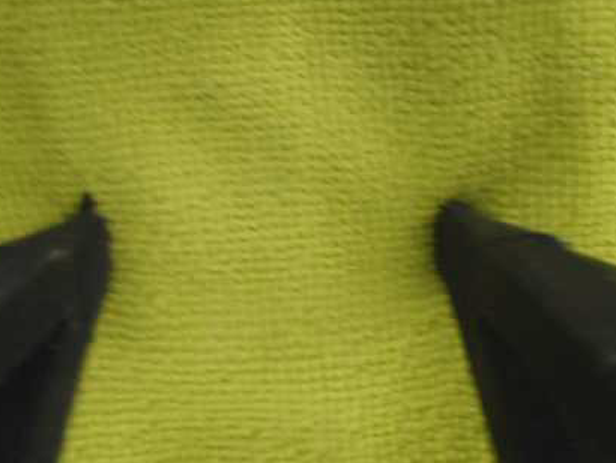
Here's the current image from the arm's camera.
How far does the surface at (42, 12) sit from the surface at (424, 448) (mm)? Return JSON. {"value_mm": 92}
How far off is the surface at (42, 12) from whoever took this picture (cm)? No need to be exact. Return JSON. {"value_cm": 15}
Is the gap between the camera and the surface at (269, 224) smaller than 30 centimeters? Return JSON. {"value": true}
